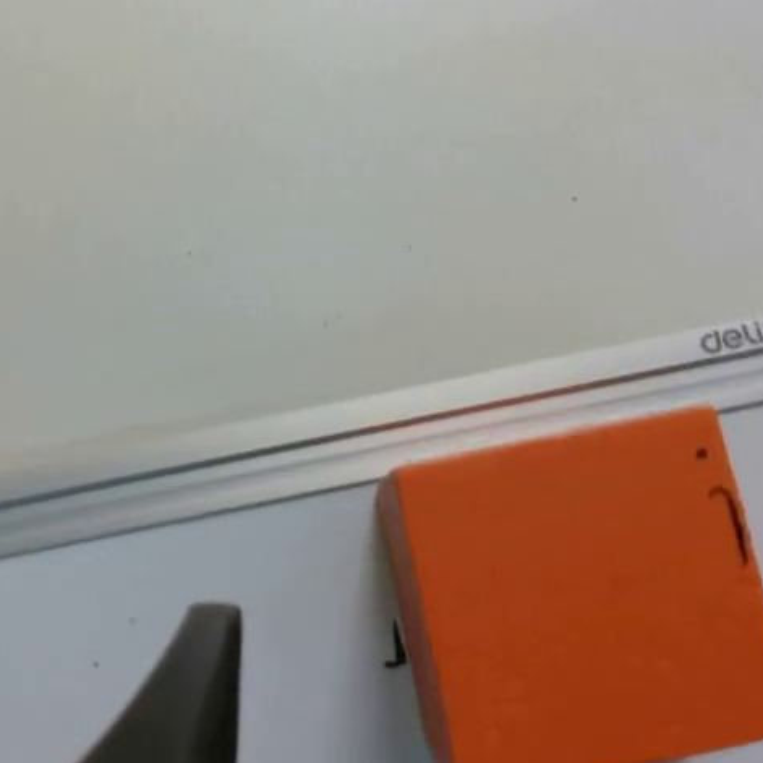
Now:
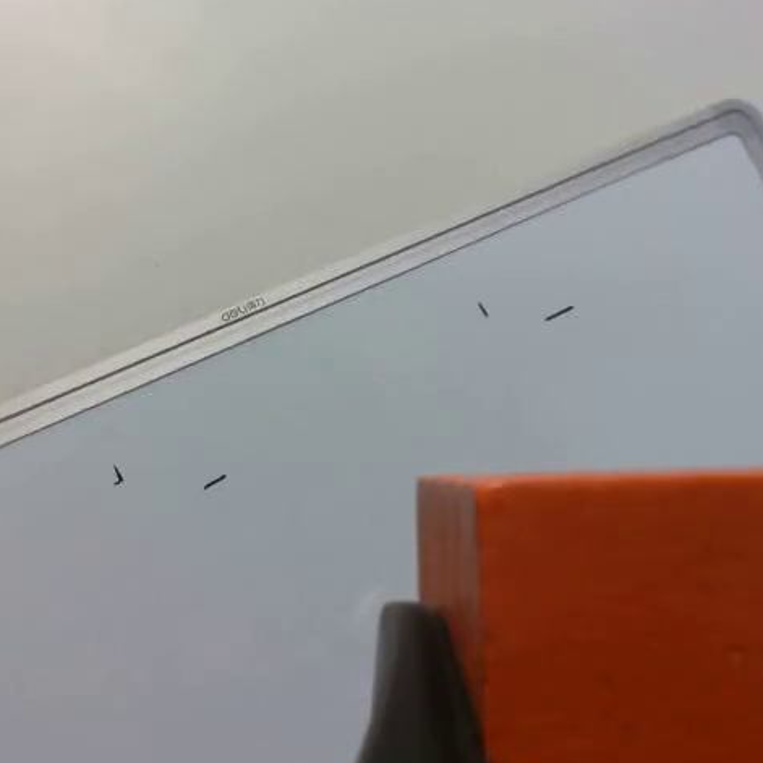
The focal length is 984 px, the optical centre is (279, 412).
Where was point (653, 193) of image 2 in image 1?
out of view
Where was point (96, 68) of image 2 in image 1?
out of view
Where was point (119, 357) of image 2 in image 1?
[439, 364]
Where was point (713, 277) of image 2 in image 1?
out of view
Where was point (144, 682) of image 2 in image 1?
out of view
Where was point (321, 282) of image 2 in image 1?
out of view
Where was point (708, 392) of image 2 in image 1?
out of view
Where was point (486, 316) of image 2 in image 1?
out of view
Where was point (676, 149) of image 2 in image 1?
out of view
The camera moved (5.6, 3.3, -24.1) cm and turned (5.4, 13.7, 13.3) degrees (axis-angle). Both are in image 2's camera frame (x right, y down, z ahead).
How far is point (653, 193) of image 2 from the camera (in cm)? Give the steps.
Match in image 1: out of view, so can't triangulate
Depth ≈ 50.4 cm
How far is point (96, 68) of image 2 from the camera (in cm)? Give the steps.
Match in image 1: out of view, so can't triangulate
Depth ≈ 47.4 cm
